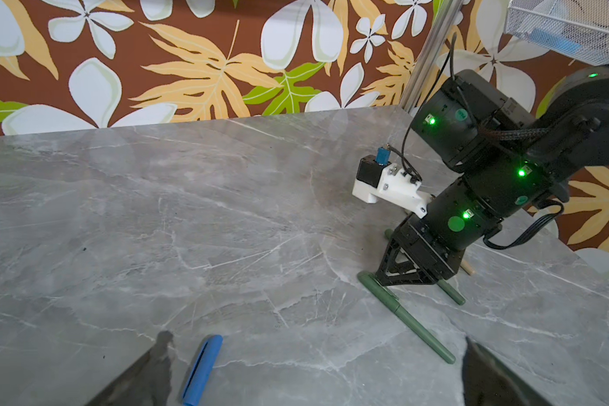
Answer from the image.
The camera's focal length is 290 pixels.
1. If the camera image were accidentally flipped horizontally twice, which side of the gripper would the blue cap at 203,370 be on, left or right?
left
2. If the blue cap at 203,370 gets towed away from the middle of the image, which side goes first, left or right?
left
